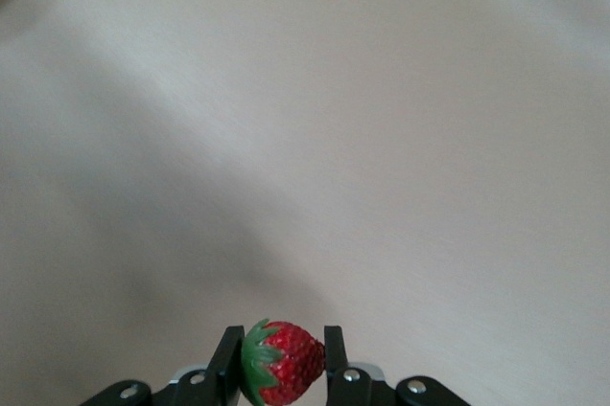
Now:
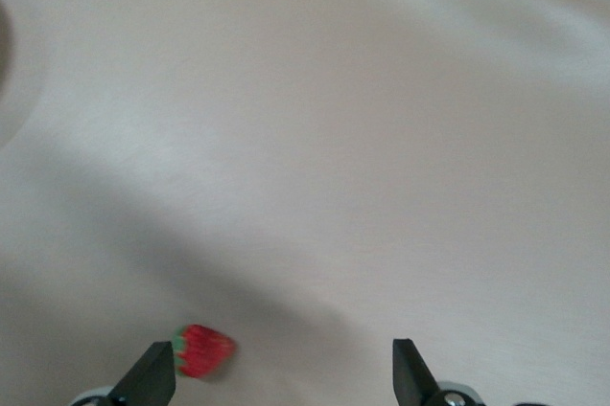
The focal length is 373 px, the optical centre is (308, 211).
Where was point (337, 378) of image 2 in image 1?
[318, 323]
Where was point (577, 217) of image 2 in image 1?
[587, 214]
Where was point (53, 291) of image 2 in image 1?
[53, 189]
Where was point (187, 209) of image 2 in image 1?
[200, 132]
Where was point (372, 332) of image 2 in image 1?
[361, 286]
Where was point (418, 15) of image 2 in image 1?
out of view
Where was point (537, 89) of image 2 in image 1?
[578, 78]
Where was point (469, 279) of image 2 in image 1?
[466, 253]
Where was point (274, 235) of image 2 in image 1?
[283, 174]
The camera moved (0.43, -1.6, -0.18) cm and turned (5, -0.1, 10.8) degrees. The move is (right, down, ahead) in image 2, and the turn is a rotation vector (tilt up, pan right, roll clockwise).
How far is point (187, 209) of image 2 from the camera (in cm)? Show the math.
In image 1: (200, 132)
Lens distortion: small
With the camera's turn undone = (200, 132) rotated by (-5, 0.1, -10.8) degrees = (192, 186)
Disparity in y = 186 − 209 = -23 px
Pixels from centre = 186 − 211 = -25 px
Depth = (focal length × move down − pixels from centre × move ahead) / disparity = (373 × (-1.6) − (-25) × (-0.18)) / (-23) = (-596.8 − 4.5) / (-23) = -601.3 / (-23) = 26.1 cm
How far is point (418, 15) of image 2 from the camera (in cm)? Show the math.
In image 1: out of view, so can't triangulate
Depth ≈ 28.7 cm
